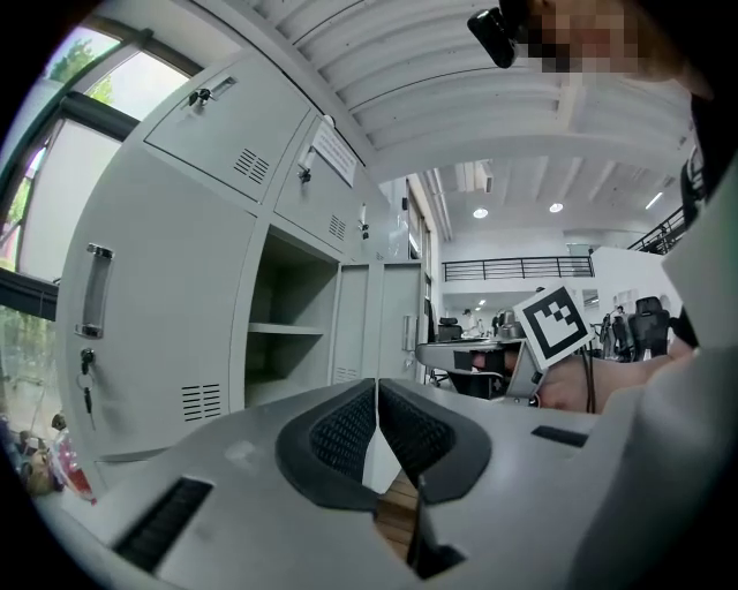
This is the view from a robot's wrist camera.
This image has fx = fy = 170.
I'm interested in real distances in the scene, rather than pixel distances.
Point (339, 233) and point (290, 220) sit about 7.2 in from each other.
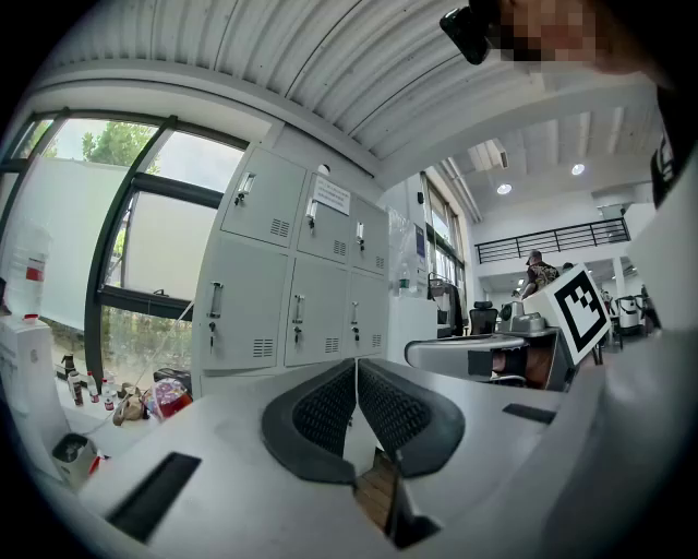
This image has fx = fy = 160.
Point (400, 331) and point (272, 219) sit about 34.2 in from each other.
